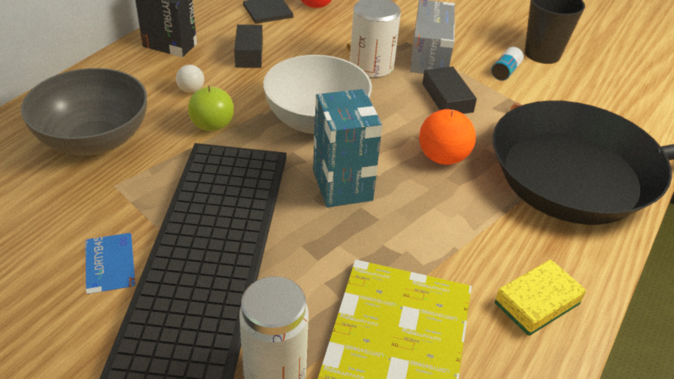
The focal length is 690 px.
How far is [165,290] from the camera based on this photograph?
771 millimetres

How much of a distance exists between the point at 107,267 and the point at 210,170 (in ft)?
0.62

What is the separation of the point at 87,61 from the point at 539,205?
0.74 m

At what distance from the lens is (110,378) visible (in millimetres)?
687

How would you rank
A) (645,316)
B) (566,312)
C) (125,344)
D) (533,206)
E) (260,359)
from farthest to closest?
1. (645,316)
2. (533,206)
3. (566,312)
4. (125,344)
5. (260,359)

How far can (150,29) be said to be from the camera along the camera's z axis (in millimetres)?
1138

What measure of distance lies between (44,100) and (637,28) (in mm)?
1046

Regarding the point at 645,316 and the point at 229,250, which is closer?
the point at 229,250

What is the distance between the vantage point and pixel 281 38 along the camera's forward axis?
1212 mm

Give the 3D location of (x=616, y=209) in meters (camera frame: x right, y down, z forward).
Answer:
(0.373, 0.027, 0.926)

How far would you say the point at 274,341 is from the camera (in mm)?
626

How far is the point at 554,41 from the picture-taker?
45.61 inches

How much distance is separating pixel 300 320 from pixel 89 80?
57.3 centimetres

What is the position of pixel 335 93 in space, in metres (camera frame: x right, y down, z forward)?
(-0.001, -0.121, 0.874)

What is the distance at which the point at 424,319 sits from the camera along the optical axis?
0.77 metres

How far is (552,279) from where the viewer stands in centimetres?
80.1

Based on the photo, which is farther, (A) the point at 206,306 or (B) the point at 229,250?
(B) the point at 229,250
